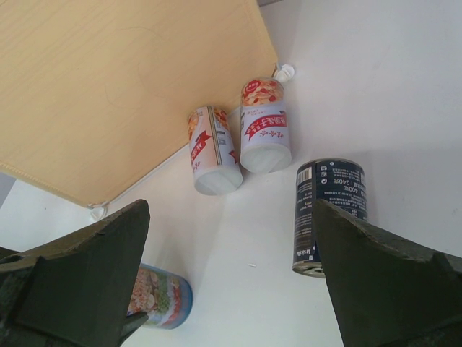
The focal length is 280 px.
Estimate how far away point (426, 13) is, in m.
0.409
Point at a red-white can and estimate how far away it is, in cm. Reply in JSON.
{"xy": [265, 144], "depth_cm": 34.4}
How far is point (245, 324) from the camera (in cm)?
31.6
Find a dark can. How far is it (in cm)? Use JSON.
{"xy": [336, 181], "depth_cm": 27.5}
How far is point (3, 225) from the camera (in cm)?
61.7
